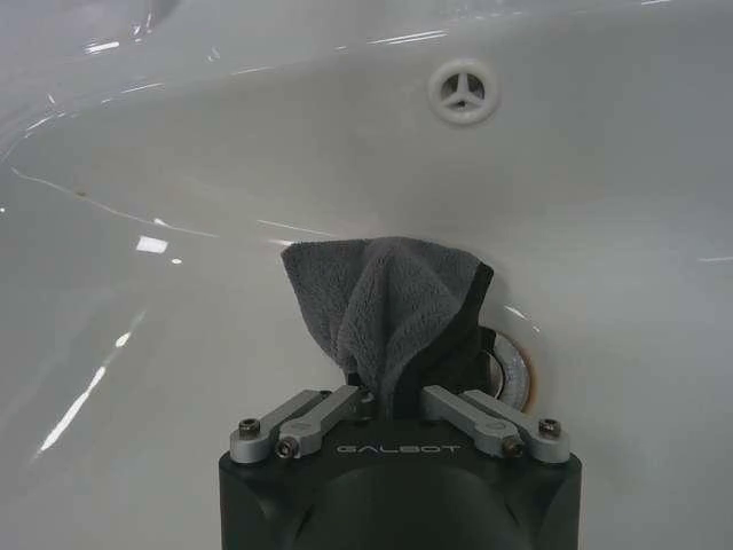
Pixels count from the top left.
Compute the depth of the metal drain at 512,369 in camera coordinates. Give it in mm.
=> Around 214 mm.
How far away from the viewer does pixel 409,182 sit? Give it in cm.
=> The depth is 21.6 cm.
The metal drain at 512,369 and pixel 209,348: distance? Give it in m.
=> Roughly 0.168 m in a straight line.
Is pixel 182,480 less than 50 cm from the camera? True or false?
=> true
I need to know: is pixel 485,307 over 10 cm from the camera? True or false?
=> true
